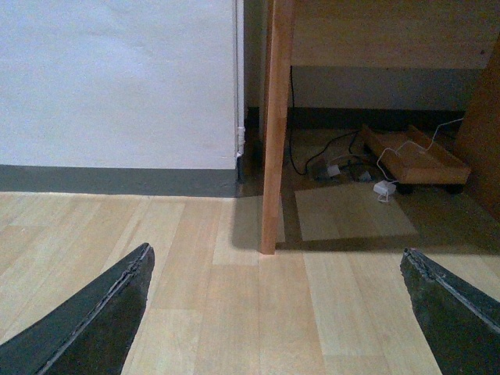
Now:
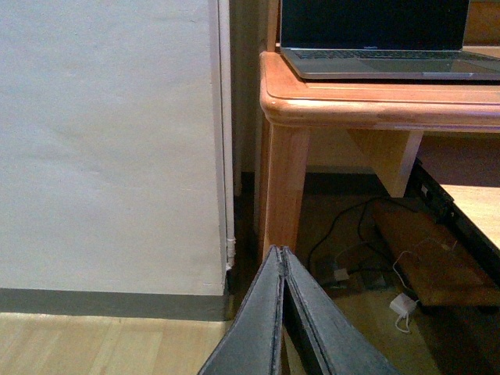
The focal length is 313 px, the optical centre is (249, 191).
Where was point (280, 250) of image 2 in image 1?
on the gripper
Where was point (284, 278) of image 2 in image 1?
on the gripper
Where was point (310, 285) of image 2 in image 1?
on the gripper
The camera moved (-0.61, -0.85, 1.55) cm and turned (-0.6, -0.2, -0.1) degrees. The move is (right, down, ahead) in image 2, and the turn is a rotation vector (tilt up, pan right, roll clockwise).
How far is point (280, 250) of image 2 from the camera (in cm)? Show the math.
Same point in image 1: it moves with the camera, so can't triangulate
Depth by eye: about 9.6 cm
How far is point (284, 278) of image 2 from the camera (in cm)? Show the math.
Same point in image 1: it moves with the camera, so can't triangulate
Depth by eye: about 8.2 cm
